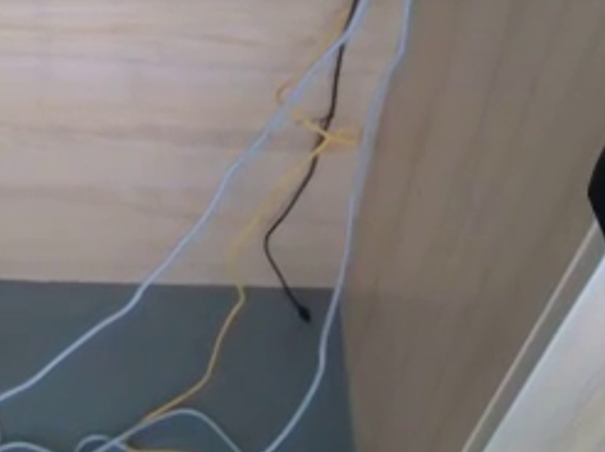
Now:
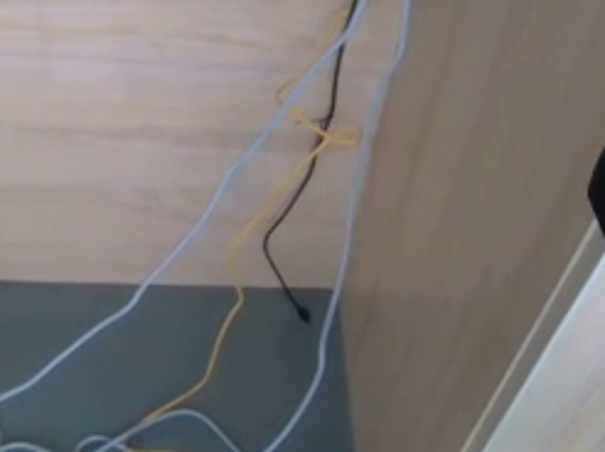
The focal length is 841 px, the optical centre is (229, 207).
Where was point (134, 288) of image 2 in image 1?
[134, 288]
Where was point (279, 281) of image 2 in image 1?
[280, 281]
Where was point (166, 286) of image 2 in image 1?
[166, 285]
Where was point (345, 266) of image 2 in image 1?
[345, 266]
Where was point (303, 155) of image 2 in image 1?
[304, 155]
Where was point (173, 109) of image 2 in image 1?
[173, 108]
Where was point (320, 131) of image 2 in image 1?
[321, 131]
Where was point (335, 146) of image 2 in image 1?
[336, 145]
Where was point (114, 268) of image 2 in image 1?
[114, 268]
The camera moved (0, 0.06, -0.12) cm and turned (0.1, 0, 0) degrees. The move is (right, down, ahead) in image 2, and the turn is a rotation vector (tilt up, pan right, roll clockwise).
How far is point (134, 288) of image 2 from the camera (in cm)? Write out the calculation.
Match in image 1: (134, 288)
Lens distortion: small
With the camera's turn undone = (134, 288) rotated by (-0.1, 0, 0) degrees = (134, 289)
Shift in y = 289 - 288 = 1 px, too small to triangulate
Depth ≈ 123.4 cm
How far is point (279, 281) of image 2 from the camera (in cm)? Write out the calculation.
Match in image 1: (280, 281)
Lens distortion: small
With the camera's turn undone = (280, 281) rotated by (-0.1, 0, 0) degrees = (280, 282)
Shift in x = 280 - 279 = 1 px, too small to triangulate
Depth ≈ 123.5 cm
